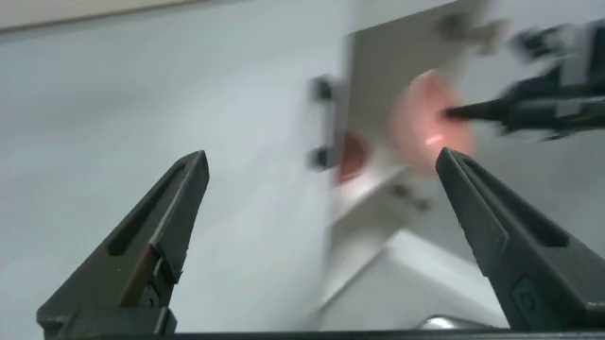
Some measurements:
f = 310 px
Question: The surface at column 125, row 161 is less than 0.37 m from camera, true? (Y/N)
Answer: Y

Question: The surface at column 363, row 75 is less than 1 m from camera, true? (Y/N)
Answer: Y

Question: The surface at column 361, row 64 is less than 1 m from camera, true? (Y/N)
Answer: Y

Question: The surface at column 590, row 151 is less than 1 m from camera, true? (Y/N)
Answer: Y

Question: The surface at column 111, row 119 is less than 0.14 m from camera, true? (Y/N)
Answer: N

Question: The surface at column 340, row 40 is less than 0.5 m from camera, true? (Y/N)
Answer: Y

